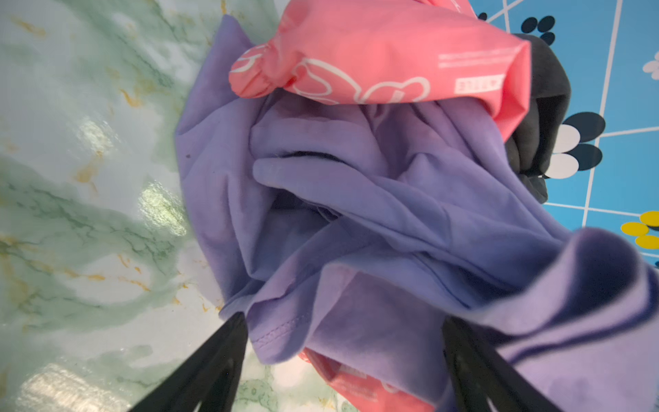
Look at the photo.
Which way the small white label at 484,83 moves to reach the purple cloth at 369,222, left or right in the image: left.
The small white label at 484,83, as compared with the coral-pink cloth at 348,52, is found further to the right in the image.
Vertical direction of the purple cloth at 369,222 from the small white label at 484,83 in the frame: down
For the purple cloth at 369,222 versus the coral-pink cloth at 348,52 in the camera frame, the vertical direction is down.
